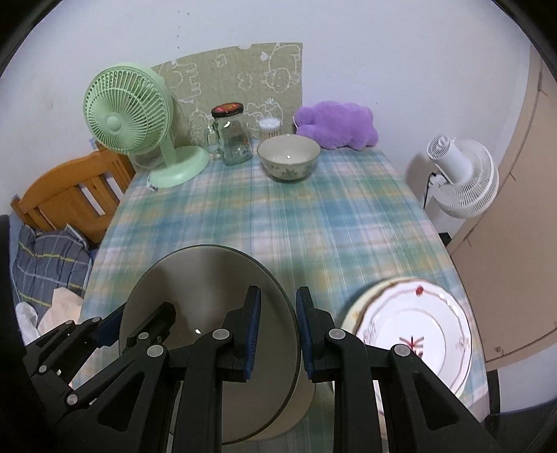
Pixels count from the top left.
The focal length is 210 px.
(1) Need depth of the point at column 294, row 107 from the camera.
Solution: Approx. 19.8 inches
(2) I want to know how far the purple plush at column 338, row 125 is from the camera.
Solution: Approx. 18.3 inches
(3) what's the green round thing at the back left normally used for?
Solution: It's normally used to blow air around to keep people cool.
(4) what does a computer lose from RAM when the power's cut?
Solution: everything stored in it
(5) How do the point at column 289, row 157 and the white patterned plate at column 411, row 335 compare, which is closer to the camera?
Solution: The white patterned plate
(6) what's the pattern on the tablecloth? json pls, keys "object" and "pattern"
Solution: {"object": "tablecloth", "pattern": "small repeated motifs on a light background"}
(7) nearer the camera? the point at column 374, row 230 or the point at column 425, row 152
Solution: The point at column 374, row 230
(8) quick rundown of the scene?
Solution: A table with a light cloth stands in a room with pale walls, with a wooden seat and cushions to its left. Along the back are a glass jar, a small bowl and a fluffy purple item, and a round plate sits near the front right. Black gripper parts in the foreground are at a large dark grey rounded object.
